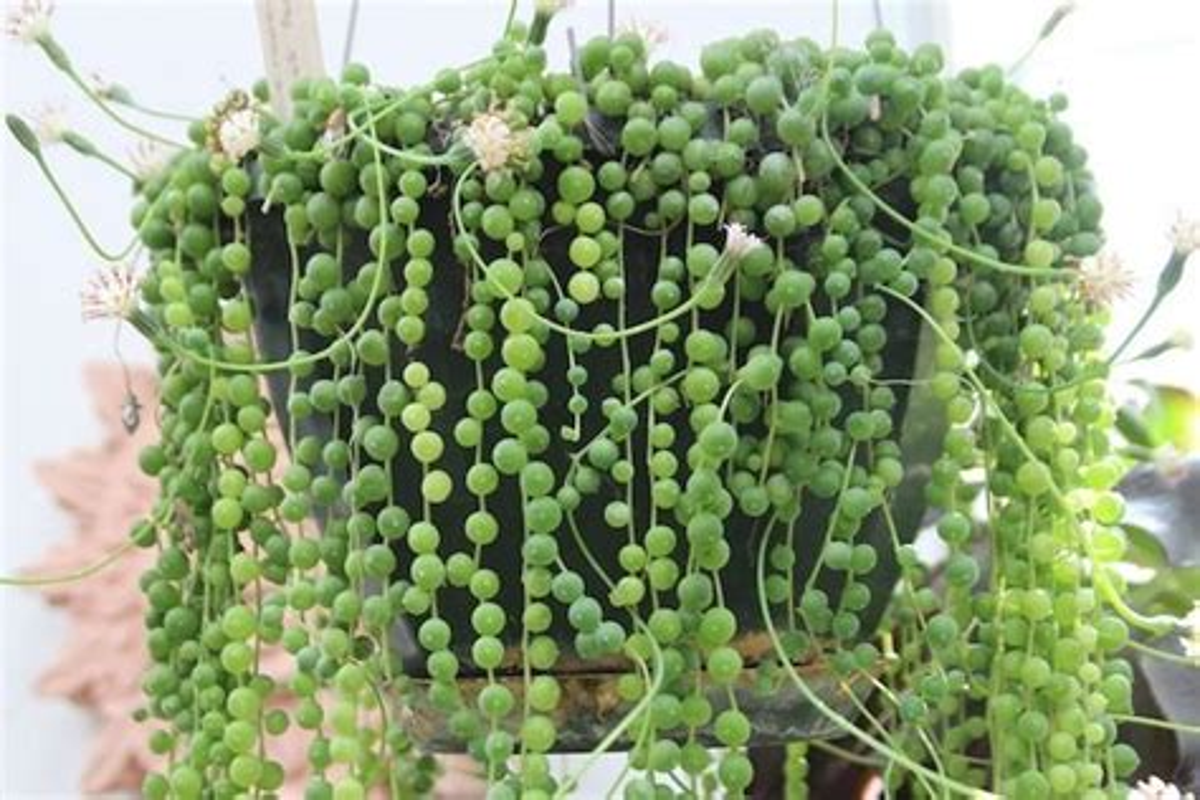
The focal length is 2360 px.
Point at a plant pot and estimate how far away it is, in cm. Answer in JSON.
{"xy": [601, 548], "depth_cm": 58.8}
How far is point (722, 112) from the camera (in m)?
0.573
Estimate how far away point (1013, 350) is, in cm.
60.4
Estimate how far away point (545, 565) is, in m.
0.556
